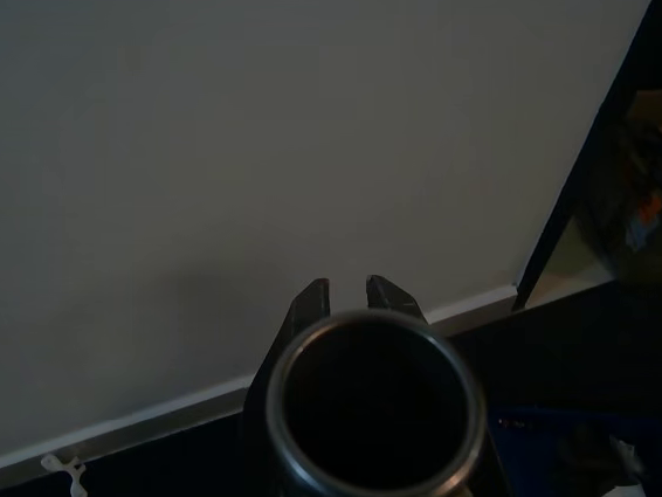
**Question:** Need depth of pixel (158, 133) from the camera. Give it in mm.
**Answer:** 314 millimeters

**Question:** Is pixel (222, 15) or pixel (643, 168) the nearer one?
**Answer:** pixel (222, 15)

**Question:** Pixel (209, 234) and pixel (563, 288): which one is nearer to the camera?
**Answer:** pixel (209, 234)

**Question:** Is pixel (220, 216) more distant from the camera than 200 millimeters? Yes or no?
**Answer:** yes

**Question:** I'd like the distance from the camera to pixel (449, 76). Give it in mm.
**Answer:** 346 millimeters

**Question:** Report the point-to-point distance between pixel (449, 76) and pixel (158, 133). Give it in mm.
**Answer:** 212 millimeters

